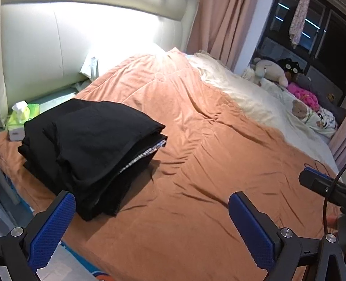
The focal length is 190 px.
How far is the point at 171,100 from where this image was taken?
0.733 m

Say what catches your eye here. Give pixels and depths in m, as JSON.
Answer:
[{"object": "cream headboard", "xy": [88, 43], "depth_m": 0.622}, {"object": "tissue box", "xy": [20, 122], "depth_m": 0.366}, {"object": "orange blanket", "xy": [209, 170], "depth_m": 0.579}, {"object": "black pants", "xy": [88, 146], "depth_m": 0.299}]

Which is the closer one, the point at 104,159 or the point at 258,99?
the point at 104,159

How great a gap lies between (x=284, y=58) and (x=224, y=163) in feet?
7.273

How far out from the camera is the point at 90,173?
0.266 metres

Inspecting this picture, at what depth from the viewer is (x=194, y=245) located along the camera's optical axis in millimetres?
364

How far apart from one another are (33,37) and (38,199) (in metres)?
0.491

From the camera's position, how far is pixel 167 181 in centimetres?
48.6

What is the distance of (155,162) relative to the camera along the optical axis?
524 mm

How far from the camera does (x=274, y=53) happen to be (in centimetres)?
201.9

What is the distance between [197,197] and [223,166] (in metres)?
0.190

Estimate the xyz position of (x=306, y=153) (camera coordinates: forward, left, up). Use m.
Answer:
(0.970, -0.873, -0.088)

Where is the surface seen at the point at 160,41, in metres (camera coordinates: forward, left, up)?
(1.197, 0.076, 0.713)

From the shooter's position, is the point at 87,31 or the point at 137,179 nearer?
the point at 137,179

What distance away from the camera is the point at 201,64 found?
1225mm

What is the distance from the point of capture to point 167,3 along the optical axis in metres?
1.069

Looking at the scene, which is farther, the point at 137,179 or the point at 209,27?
the point at 209,27

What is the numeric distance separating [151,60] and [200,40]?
3.498 ft
